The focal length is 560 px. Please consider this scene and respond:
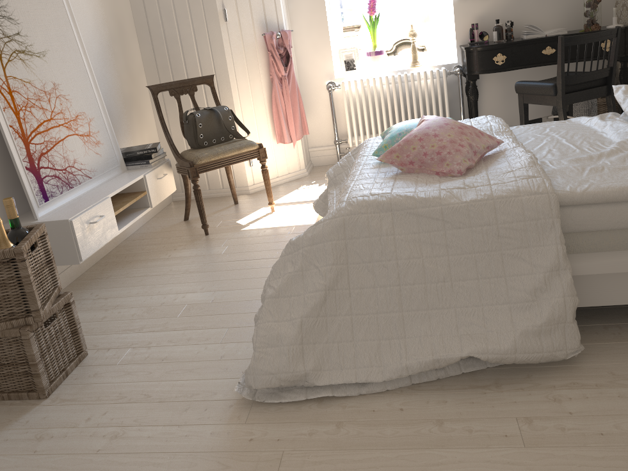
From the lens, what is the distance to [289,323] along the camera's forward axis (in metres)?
1.82

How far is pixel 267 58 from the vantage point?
3.98 m

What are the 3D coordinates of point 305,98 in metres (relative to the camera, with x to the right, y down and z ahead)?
(-0.07, -1.10, 4.46)

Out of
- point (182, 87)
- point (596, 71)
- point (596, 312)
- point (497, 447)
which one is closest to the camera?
point (497, 447)

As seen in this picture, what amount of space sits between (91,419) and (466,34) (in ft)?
11.8

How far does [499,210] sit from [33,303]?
5.05ft

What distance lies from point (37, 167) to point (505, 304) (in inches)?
81.5

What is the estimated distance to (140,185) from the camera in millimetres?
3149

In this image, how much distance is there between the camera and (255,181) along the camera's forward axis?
414cm

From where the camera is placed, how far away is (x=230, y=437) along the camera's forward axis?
1.68 metres

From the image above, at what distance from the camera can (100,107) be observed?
312 centimetres

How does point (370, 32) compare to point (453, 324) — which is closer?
point (453, 324)

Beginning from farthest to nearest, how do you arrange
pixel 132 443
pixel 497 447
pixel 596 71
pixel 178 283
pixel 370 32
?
pixel 370 32 > pixel 596 71 > pixel 178 283 > pixel 132 443 > pixel 497 447

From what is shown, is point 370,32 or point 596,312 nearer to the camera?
point 596,312

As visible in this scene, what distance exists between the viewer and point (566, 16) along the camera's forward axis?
156 inches

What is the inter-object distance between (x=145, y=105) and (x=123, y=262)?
1308 millimetres

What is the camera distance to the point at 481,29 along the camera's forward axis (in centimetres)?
408

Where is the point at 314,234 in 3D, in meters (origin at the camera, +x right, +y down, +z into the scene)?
(0.00, 0.00, 1.90)

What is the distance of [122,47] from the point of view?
362cm

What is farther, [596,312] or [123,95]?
[123,95]

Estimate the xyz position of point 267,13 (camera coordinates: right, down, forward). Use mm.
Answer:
(-331, -1590, 3906)

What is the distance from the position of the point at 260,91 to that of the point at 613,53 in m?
2.30

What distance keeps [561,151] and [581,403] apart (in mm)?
1039
